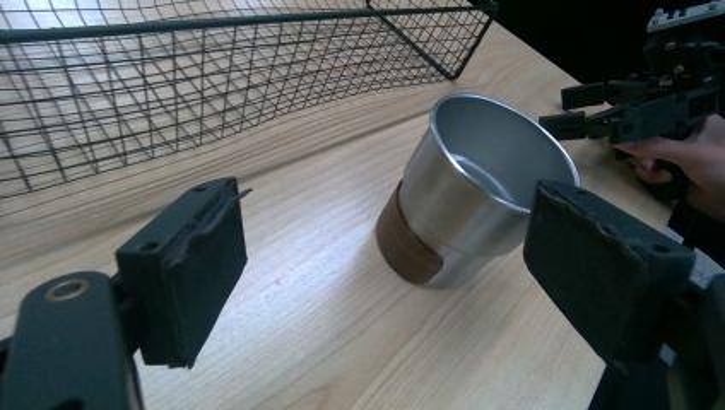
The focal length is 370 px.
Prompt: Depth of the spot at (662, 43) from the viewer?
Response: It's 29.5 cm away.

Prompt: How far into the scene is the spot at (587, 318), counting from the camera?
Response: The depth is 8.1 cm.

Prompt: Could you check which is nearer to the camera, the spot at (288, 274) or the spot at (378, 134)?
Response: Pretty sure it's the spot at (288, 274).

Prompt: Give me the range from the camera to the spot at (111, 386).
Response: Depth: 4.8 cm.

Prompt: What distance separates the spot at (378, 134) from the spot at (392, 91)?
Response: roughly 6.5 cm

